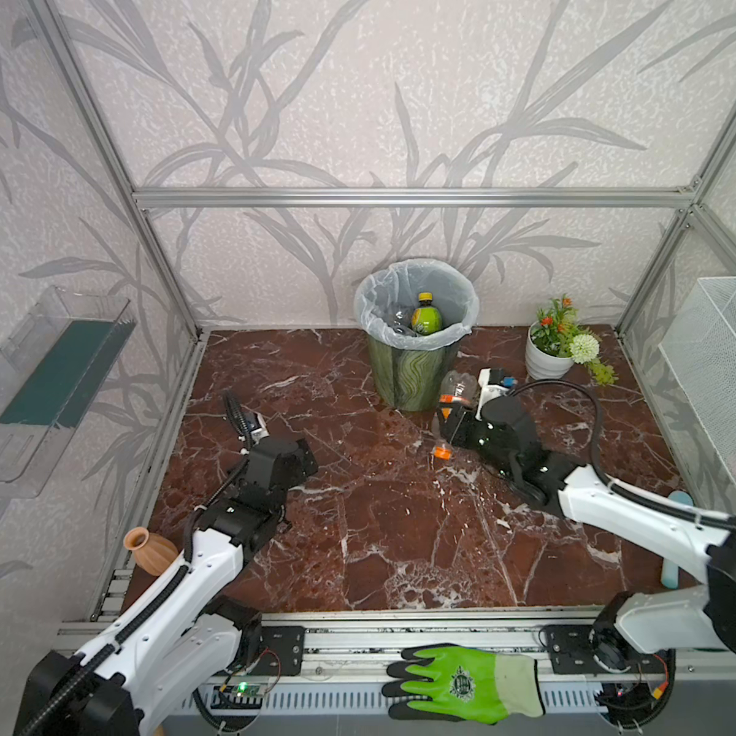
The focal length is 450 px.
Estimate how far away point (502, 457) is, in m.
0.670
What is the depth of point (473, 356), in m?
1.174
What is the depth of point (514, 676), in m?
0.719
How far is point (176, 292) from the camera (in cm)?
113.1
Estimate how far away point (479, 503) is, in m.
0.922
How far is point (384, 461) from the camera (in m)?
0.984
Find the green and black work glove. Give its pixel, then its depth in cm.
(451, 682), 70.8 cm
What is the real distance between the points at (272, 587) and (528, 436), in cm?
54.2
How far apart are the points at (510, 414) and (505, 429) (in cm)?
2.2
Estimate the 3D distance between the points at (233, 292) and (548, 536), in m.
0.937
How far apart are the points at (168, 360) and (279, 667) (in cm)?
77.1
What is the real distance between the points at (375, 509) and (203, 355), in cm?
62.1
